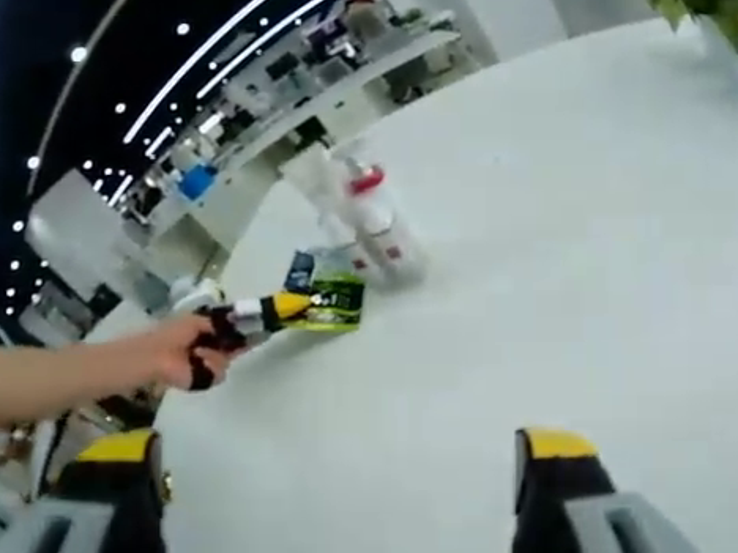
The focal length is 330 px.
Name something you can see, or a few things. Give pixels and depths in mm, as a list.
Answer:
- green sachet [331, 303]: 404 mm
- white worktop [592, 274]: 257 mm

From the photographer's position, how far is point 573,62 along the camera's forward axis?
0.571m

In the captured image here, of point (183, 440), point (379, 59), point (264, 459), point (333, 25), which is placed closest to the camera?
point (264, 459)

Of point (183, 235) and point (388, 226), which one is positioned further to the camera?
point (183, 235)

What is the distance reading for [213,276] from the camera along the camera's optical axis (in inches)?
123.51

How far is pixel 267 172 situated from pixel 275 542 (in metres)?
2.896

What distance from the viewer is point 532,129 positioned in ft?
1.535

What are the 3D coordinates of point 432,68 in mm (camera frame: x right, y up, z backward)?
(732, 2227, -2994)

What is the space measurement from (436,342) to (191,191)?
10.026ft

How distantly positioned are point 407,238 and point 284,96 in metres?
5.324

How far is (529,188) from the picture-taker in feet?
1.256

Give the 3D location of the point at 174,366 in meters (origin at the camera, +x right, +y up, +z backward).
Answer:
(-0.218, -0.101, -0.316)

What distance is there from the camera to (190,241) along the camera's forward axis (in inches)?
133.31

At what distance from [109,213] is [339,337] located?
15.782ft

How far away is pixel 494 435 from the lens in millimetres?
218

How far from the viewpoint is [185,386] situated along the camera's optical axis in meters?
0.326

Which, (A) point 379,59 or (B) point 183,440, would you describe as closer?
(B) point 183,440

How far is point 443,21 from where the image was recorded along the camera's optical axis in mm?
3574
